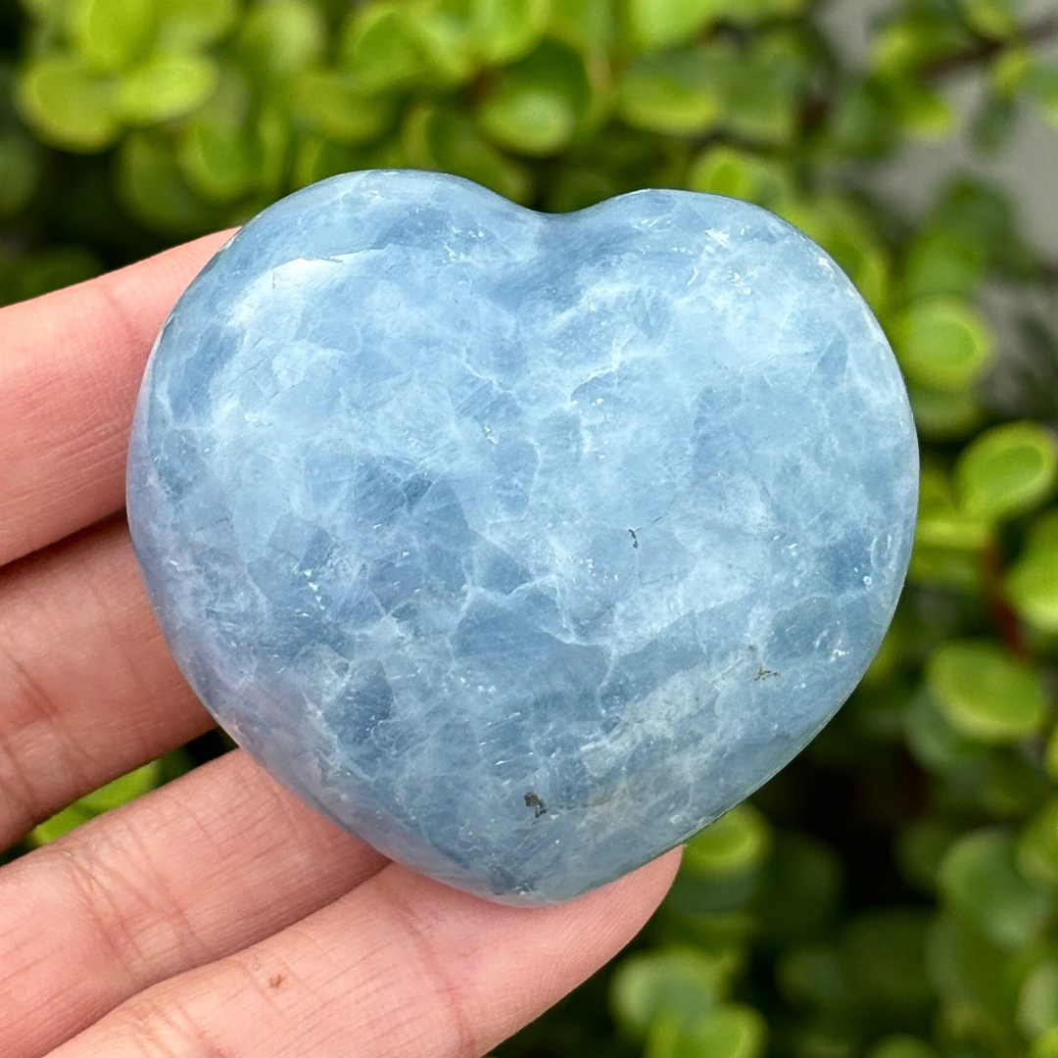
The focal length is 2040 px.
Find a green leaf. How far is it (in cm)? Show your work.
Location: (461, 151)
Endpoints: (406, 120), (530, 190)
Size in pixels = sqrt((530 - 406)**2 + (190 - 120)**2) = 142 px
Real size ~ 1.4 cm
Depth = focal length * real size / size in pixels = 2040 * 1.4 / 142 = 20.1 cm
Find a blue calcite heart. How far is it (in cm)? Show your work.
Location: (519, 515)
Endpoints: (128, 484), (906, 542)
Size in pixels = sqrt((906 - 128)**2 + (542 - 484)**2) = 780 px
Real size ~ 6.5 cm
Depth = focal length * real size / size in pixels = 2040 * 6.5 / 780 = 17.0 cm
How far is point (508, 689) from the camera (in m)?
0.168
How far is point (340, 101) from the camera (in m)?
0.203
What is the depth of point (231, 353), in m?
0.171
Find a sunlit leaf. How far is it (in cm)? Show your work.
Location: (985, 691)
Endpoints: (931, 657), (1039, 725)
Size in pixels = sqrt((1039 - 931)**2 + (725 - 657)**2) = 128 px
Real size ~ 1.3 cm
Depth = focal length * real size / size in pixels = 2040 * 1.3 / 128 = 20.7 cm
